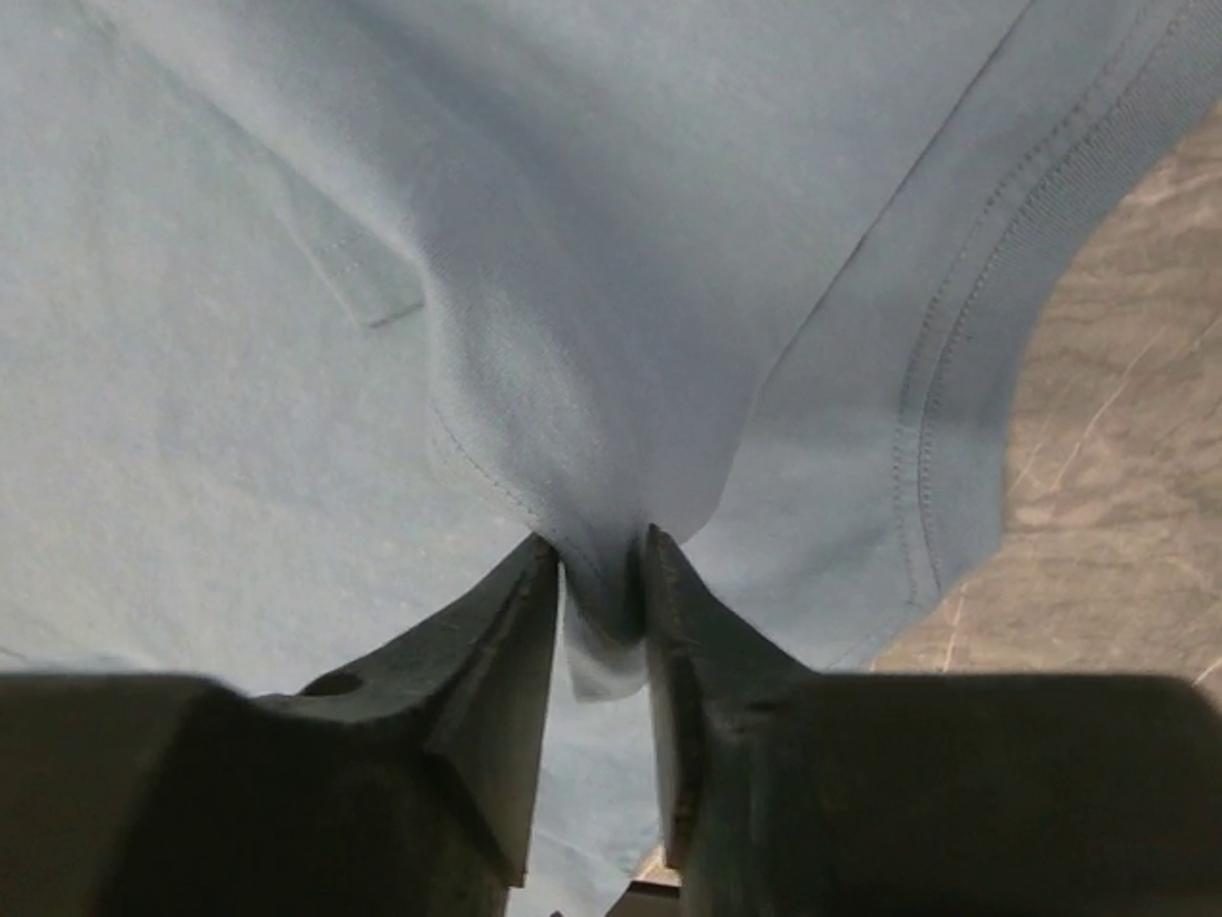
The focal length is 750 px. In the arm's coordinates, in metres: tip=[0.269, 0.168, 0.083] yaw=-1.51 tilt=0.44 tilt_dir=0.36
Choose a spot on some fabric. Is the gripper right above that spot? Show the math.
Fabric: at (384, 287)
Going straight down, the gripper lands at: (599, 547)
Error right in the picture: about -0.072 m
Error up in the picture: about 0.034 m
Picture right, in the arm's axes = (cos(yaw), sin(yaw)) = (cos(-1.51), sin(-1.51)) = (0.061, -0.998)
Picture up, in the arm's axes = (-sin(yaw), cos(yaw)) = (0.998, 0.061)
Move = error right * picture right + error up * picture up = -0.072 * (0.061, -0.998) + 0.034 * (0.998, 0.061) = (0.030, 0.074) m
Goal = tip + move = (0.269, 0.168) + (0.030, 0.074) = (0.299, 0.242) m
Distance to move = sqrt(0.030^2 + 0.074^2) = 0.080 m
Lined up (within 0.02 m)? 0.080 >= 0.02, so no
